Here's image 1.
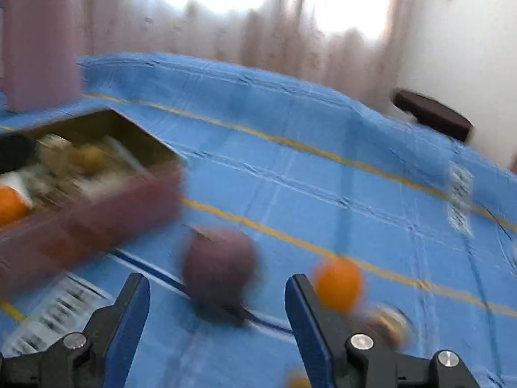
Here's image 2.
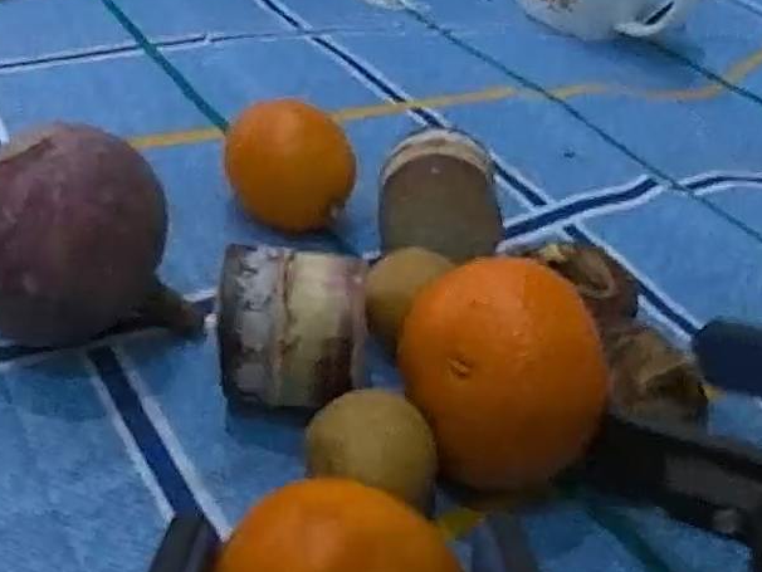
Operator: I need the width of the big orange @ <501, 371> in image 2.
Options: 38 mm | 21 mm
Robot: 38 mm
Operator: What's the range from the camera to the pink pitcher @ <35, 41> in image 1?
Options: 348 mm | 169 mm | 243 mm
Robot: 348 mm
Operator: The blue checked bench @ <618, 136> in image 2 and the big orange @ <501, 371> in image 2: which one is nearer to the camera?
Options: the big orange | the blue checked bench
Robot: the big orange
